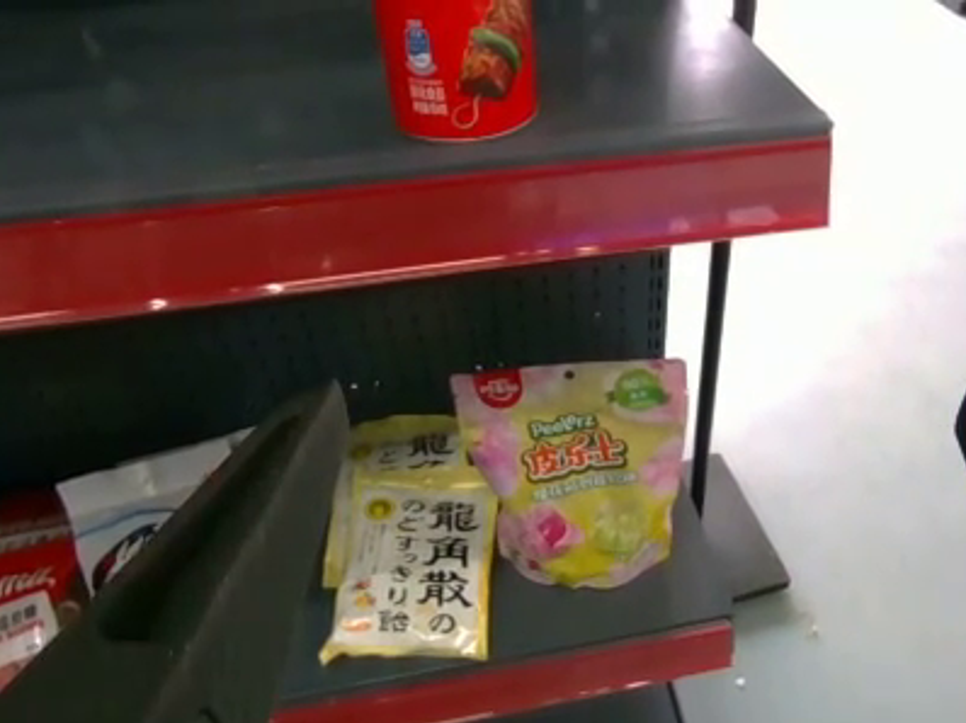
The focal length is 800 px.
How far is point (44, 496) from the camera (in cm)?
75.3
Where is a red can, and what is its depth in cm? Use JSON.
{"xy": [457, 44], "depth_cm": 31.6}
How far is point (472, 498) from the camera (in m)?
0.727
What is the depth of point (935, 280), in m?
2.005
